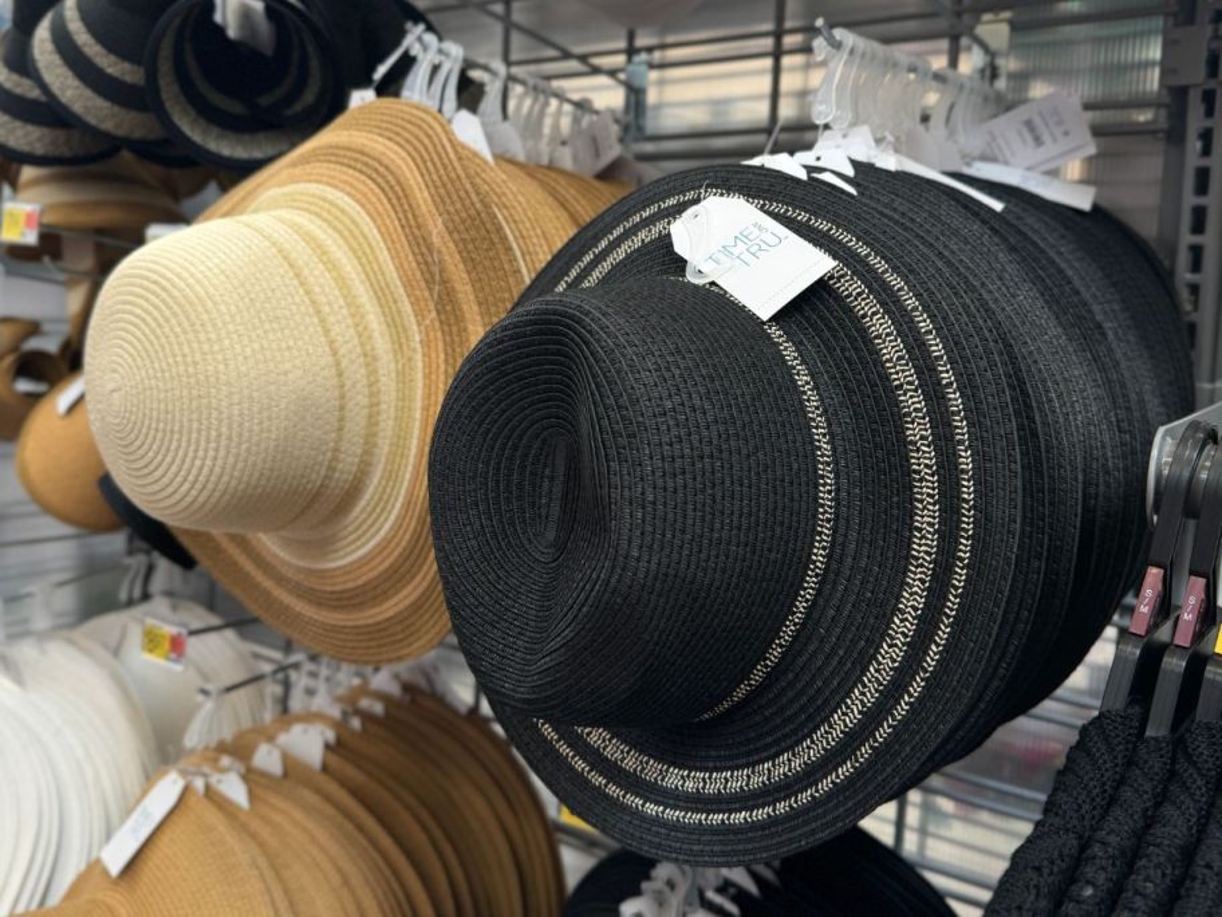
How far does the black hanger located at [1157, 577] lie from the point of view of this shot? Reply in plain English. In camera coordinates, the black hanger located at [1157, 577] has a depth of 79.9 centimetres.
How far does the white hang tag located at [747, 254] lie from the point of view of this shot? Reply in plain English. In camera coordinates, the white hang tag located at [747, 254] has a depth of 84.4 centimetres.
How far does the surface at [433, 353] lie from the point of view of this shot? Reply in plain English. In camera coordinates, the surface at [433, 353] has a depth of 105.0 centimetres.
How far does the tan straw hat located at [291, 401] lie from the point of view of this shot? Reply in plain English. In camera coordinates, the tan straw hat located at [291, 401] has a depth of 100.9 centimetres.
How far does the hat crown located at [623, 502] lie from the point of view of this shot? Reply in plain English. In camera coordinates, the hat crown located at [623, 502] has a depth of 78.1 centimetres.
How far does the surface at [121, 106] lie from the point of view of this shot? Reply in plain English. In camera coordinates, the surface at [121, 106] has a depth of 132.4 centimetres.
